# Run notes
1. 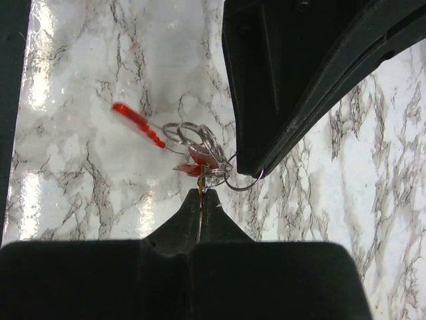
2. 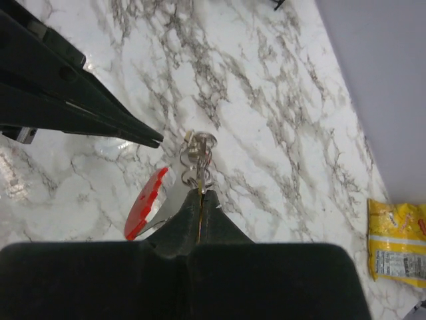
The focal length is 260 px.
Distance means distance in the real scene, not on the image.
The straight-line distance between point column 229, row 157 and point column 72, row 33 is 12 in.
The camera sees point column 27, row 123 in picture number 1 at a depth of 9 in.
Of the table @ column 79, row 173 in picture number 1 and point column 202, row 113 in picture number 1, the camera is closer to the table @ column 79, row 173 in picture number 1.
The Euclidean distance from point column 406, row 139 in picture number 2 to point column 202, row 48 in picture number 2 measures 17 in.
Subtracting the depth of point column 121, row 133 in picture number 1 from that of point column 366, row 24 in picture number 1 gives -7 in.
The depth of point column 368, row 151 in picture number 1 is 16 in.
